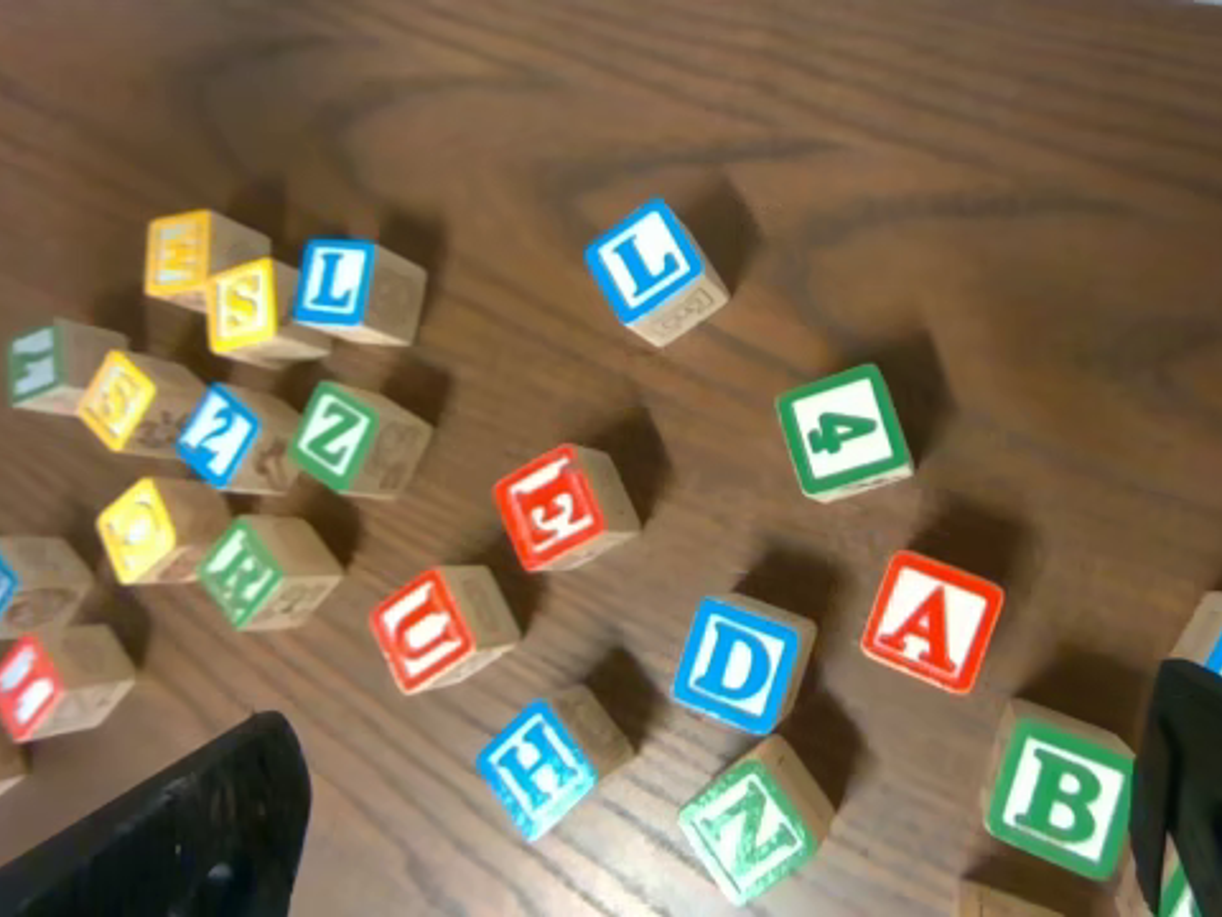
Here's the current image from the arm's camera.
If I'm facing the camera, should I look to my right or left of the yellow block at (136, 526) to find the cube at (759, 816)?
Left
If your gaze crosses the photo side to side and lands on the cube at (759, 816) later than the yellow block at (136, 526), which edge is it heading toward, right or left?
Right
